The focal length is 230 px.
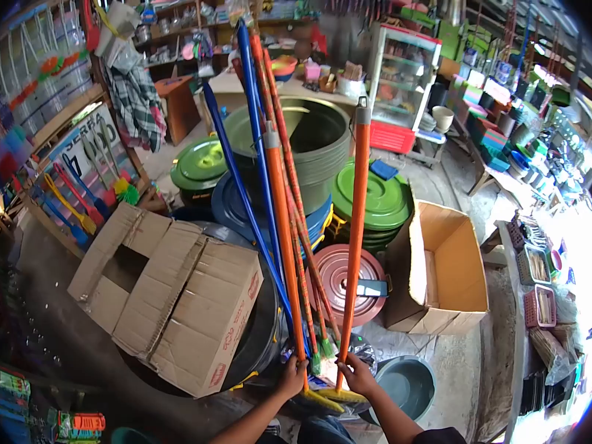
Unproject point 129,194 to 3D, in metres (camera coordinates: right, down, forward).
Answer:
(-0.775, -0.130, 0.851)

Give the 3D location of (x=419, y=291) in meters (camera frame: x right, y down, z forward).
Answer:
(0.563, 0.315, 0.895)

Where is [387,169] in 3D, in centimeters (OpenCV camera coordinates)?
(52.6, -30.0, 121.0)

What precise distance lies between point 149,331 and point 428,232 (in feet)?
5.766

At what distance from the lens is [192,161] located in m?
1.201

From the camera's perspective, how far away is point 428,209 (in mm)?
1375

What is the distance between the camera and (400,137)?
2076 millimetres

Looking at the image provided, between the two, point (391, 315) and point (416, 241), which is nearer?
point (416, 241)

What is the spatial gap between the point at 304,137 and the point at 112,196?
2.948 ft

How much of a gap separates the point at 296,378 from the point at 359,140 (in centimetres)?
54.5

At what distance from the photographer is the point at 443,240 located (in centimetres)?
149.1

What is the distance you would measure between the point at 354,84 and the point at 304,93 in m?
0.422

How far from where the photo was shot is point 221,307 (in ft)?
1.225

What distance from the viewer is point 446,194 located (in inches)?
87.83

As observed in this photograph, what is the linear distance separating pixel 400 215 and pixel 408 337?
869 mm

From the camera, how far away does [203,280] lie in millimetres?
404

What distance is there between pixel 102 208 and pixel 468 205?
3.192 m

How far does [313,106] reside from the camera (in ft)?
2.723

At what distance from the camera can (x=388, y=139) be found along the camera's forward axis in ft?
7.047
